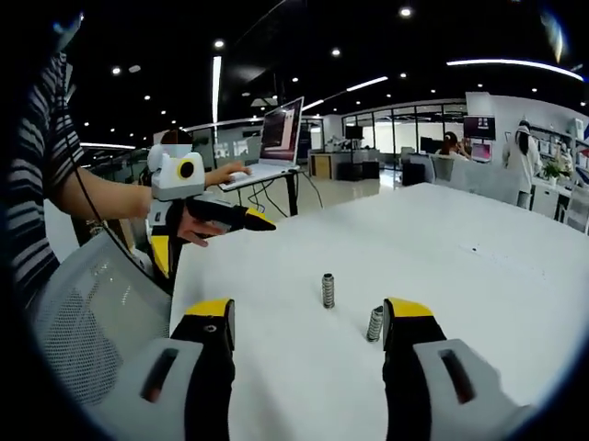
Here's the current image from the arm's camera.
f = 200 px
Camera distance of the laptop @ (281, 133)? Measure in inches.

approximately 27.8 in

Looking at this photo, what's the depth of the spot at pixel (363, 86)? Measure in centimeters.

approximately 408.7 cm

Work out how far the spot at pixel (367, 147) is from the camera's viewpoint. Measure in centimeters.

approximately 515.6 cm

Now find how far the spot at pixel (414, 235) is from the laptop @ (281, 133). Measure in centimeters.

approximately 58.8 cm

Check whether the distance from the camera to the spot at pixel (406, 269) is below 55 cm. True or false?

true

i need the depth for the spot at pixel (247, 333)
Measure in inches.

approximately 8.6 in

